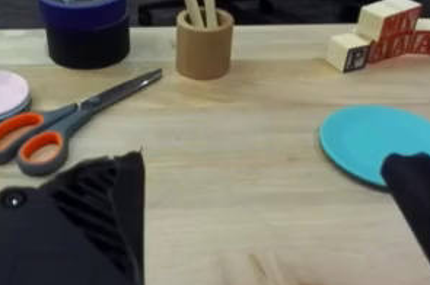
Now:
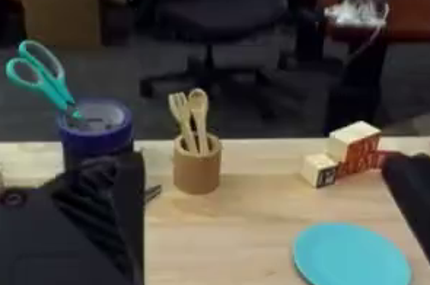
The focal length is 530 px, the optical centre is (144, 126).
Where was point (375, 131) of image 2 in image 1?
[415, 5]
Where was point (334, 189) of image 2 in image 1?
[365, 74]
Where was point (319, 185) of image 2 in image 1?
[348, 69]
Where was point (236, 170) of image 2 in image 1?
[250, 56]
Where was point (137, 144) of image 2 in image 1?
[133, 31]
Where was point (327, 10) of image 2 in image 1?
out of view
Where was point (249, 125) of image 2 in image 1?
hidden
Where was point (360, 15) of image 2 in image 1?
out of view
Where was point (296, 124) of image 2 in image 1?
hidden
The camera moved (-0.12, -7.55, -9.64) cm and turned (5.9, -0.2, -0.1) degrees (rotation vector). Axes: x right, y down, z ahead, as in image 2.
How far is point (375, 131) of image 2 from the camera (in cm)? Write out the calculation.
In image 1: (415, 5)
Lens distortion: small
Without the rotation = (415, 5) rotated by (-5.9, 0.2, 0.1) degrees = (413, 62)
Shift in y = 62 - 131 = -69 px
Pixels from centre = 62 - 126 = -64 px
Depth = (focal length * move down - pixels from centre * move ahead) / shift = (530 * (-7.55) - (-64) * (-9.64)) / (-69) = (-4001.5 - 616.96) / (-69) = -4618.46 / (-69) = 66.9 cm
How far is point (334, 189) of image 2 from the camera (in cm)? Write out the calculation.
In image 1: (365, 74)
Lens distortion: small
Without the rotation = (365, 74) rotated by (-5.9, 0.2, 0.1) degrees = (366, 129)
Shift in y = 129 - 189 = -60 px
Pixels from centre = 129 - 126 = 3 px
Depth = (focal length * move down - pixels from centre * move ahead) / shift = (530 * (-7.55) - 3 * (-9.64)) / (-60) = (-4001.5 - (-28.92)) / (-60) = -3972.58 / (-60) = 66.2 cm
